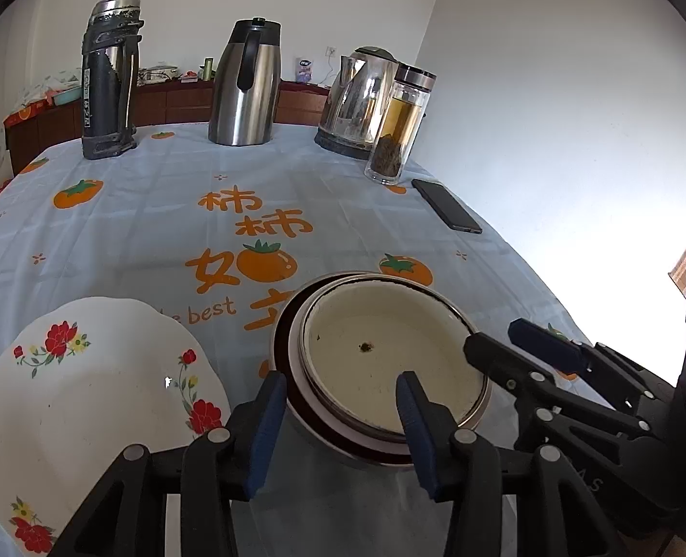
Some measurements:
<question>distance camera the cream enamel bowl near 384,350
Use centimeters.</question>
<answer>Approximately 17.1 cm.</answer>
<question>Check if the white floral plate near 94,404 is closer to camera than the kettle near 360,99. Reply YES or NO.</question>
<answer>YES.</answer>
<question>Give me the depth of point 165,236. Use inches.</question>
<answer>Approximately 10.5 in.</answer>
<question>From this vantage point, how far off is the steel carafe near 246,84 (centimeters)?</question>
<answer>Approximately 40.6 cm.</answer>
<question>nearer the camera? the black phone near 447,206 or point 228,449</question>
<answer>Point 228,449.</answer>
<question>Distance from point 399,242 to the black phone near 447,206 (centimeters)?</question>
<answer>Approximately 18.5 cm.</answer>
